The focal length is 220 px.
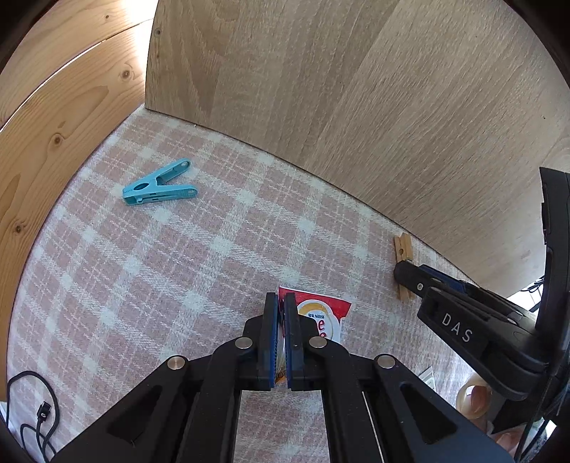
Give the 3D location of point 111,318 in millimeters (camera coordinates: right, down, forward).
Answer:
(-104, 47, 100)

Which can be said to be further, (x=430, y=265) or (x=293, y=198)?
(x=430, y=265)

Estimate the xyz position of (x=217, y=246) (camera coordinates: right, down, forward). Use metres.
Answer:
(-0.040, 0.003, 0.135)

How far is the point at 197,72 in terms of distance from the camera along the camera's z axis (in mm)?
132

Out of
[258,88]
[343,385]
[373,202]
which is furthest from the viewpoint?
[373,202]

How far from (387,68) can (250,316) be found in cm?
17.8

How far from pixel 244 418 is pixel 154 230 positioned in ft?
0.43

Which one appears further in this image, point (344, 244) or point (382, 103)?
point (344, 244)

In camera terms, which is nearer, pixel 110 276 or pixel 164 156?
pixel 110 276

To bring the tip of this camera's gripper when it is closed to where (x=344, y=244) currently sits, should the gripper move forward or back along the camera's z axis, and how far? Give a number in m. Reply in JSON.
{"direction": "forward", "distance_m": 0.031}

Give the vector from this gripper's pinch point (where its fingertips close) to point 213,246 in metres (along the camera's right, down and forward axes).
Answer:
(-0.042, -0.032, 0.004)

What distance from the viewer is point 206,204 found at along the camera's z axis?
143mm

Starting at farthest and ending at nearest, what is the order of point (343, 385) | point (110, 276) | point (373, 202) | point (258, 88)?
point (373, 202) → point (258, 88) → point (110, 276) → point (343, 385)

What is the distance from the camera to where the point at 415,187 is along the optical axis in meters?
0.15

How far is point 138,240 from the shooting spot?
12.2cm

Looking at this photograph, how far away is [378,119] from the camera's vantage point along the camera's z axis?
0.12 m

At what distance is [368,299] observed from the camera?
0.497 feet

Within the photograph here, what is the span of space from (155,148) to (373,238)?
19.6cm

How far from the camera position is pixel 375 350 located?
138 millimetres

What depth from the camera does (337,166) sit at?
0.542 ft

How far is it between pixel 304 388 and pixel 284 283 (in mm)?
79

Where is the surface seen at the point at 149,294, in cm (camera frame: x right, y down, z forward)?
(-7.9, 3.2, 11.3)

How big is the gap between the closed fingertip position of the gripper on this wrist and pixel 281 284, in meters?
0.01

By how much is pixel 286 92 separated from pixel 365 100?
0.06 m

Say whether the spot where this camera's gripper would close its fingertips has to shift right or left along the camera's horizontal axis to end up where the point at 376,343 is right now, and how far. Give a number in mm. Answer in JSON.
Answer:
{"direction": "right", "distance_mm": 71}

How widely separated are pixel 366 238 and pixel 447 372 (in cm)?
17.3

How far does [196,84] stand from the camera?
14.1cm
